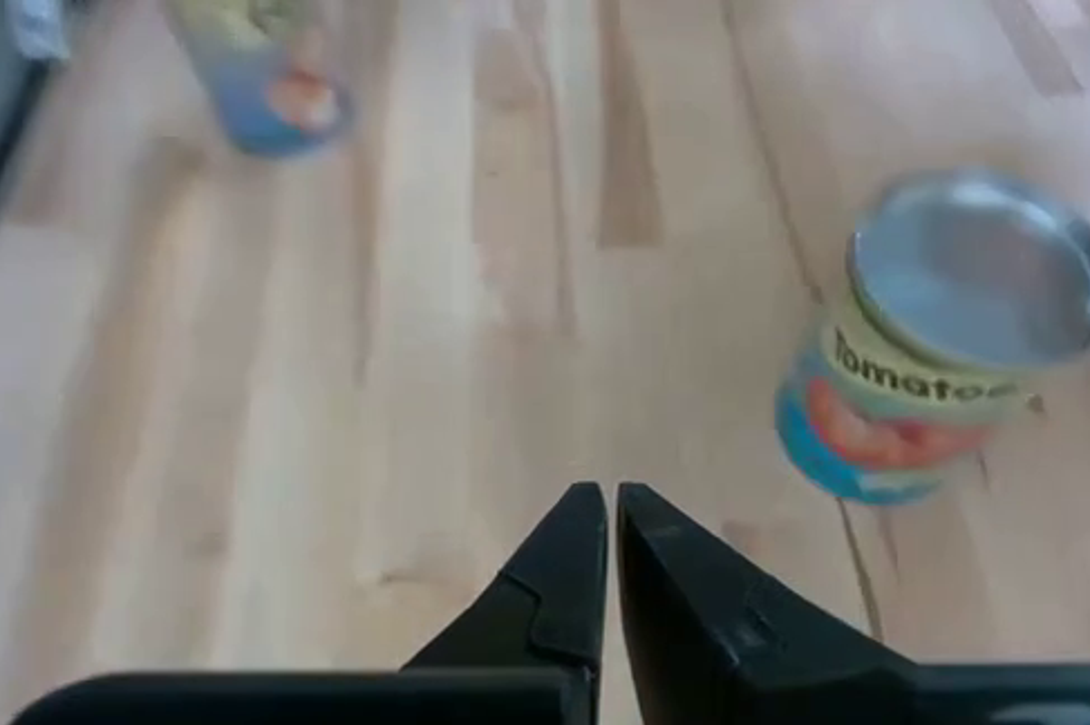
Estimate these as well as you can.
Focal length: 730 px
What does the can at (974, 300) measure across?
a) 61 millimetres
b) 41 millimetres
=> a
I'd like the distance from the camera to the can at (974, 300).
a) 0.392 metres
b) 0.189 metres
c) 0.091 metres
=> b
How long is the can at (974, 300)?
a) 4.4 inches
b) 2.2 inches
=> a
